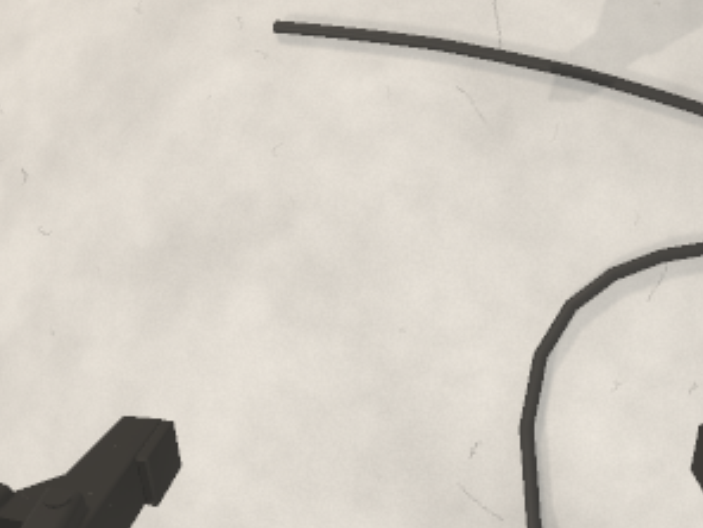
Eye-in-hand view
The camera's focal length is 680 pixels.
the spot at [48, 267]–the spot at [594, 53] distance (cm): 20
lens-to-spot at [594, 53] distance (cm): 21
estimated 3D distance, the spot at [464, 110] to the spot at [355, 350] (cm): 8
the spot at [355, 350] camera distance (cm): 20
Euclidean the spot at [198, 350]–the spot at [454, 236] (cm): 9
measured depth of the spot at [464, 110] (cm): 21
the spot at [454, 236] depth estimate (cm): 20
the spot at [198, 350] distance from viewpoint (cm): 21
